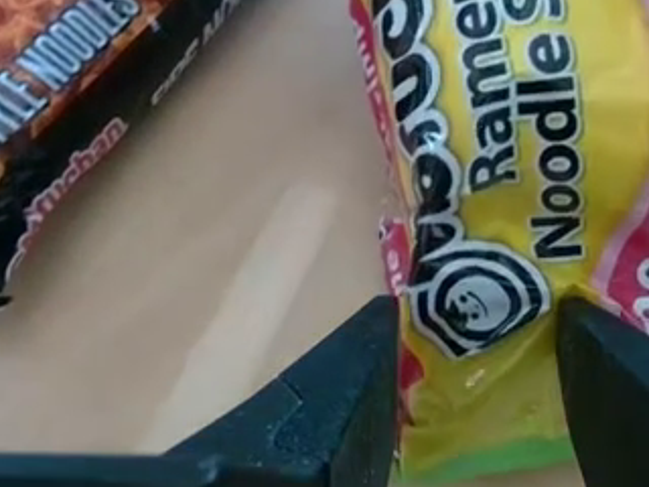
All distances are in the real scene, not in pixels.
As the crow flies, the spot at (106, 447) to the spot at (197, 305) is 0.03 meters.
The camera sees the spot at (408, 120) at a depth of 0.10 meters.
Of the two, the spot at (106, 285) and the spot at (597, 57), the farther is the spot at (106, 285).
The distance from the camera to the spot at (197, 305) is 0.14 meters.
